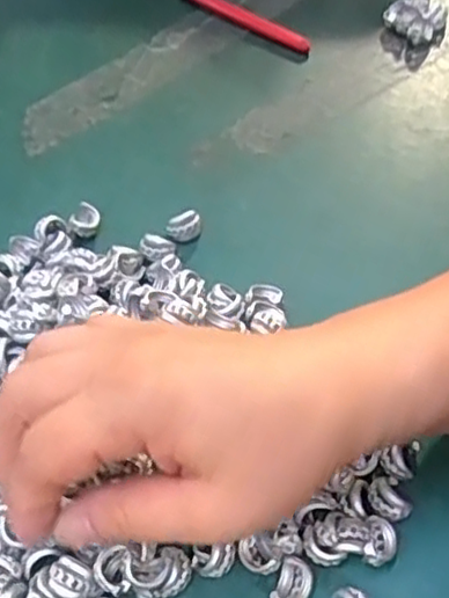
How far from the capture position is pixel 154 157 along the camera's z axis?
0.428 meters

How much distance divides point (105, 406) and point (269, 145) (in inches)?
9.64

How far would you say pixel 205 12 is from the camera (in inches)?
19.58

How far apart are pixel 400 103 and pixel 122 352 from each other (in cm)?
27.4

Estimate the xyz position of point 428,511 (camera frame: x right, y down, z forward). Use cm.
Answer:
(7.9, 8.2, 28.0)

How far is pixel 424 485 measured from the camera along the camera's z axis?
0.287 m

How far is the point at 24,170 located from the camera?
16.85 inches

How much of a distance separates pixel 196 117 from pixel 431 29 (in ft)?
0.499

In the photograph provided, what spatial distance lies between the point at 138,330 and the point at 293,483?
0.069 m

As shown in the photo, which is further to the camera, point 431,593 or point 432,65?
point 432,65

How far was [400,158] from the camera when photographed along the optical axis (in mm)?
407

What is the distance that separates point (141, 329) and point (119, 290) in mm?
118

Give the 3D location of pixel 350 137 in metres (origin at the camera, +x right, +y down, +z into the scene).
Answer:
(0.069, -0.088, 0.415)

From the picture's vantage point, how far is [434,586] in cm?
26.3

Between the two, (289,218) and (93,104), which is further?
(93,104)

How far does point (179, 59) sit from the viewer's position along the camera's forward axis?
0.476m

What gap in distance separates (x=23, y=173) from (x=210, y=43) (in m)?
0.148

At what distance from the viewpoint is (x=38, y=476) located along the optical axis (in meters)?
0.218

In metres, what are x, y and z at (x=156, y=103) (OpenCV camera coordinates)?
(-0.040, -0.116, 0.457)

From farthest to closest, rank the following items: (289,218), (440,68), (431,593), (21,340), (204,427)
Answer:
(440,68)
(289,218)
(21,340)
(431,593)
(204,427)

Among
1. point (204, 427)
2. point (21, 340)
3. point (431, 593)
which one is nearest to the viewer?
point (204, 427)

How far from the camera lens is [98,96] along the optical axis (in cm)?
46.3

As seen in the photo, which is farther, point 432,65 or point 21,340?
point 432,65
